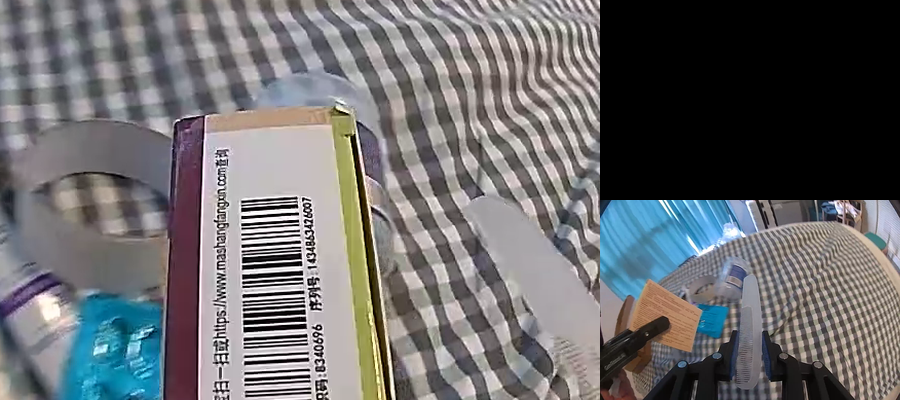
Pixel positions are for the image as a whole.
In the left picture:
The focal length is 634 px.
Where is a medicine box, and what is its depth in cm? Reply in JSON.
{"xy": [283, 350], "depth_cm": 8.5}
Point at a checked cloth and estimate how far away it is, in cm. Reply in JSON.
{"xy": [514, 82], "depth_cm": 38.7}
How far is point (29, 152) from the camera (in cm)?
26.0
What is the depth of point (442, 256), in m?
0.31
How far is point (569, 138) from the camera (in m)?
0.38
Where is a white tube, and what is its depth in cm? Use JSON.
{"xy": [5, 268], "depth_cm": 23.9}
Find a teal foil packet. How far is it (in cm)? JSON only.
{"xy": [108, 381], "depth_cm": 23.0}
